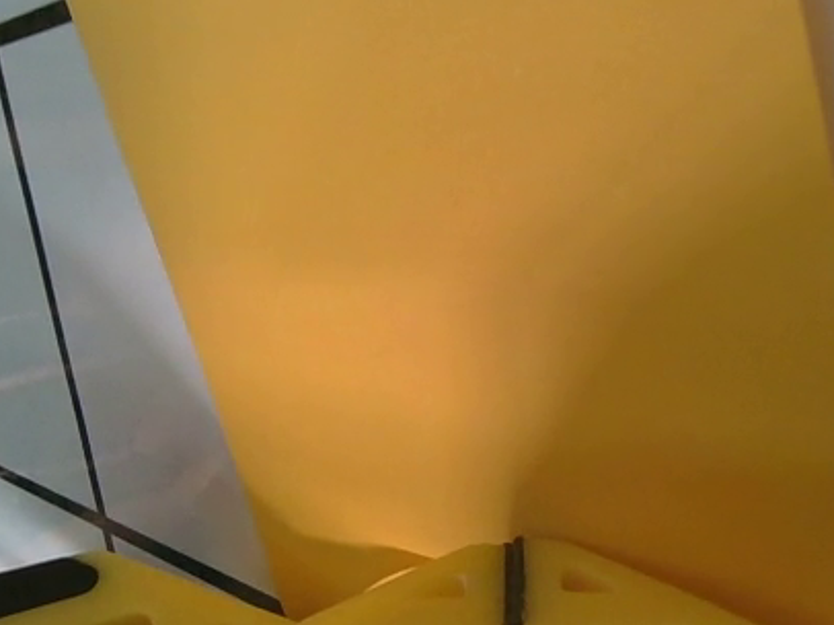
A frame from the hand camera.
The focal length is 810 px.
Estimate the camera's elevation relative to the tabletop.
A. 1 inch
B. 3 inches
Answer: B.
